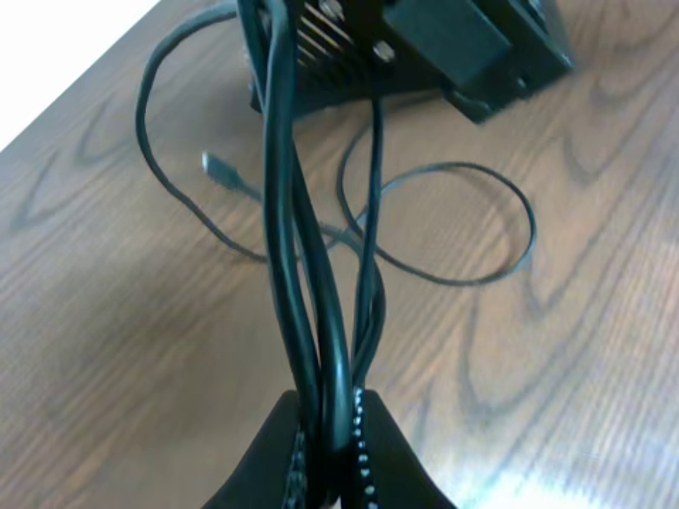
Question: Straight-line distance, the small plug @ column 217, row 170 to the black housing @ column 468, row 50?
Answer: about 384 mm

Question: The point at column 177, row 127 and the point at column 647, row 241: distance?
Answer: about 469 mm

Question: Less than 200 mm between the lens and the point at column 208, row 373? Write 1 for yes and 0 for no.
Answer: 0

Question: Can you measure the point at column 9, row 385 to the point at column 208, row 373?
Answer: about 180 mm

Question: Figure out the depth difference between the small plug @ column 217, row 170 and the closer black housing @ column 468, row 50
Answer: about 350 mm

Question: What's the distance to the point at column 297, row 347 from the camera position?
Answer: about 86 mm

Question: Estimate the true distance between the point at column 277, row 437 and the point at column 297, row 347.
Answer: about 18 mm

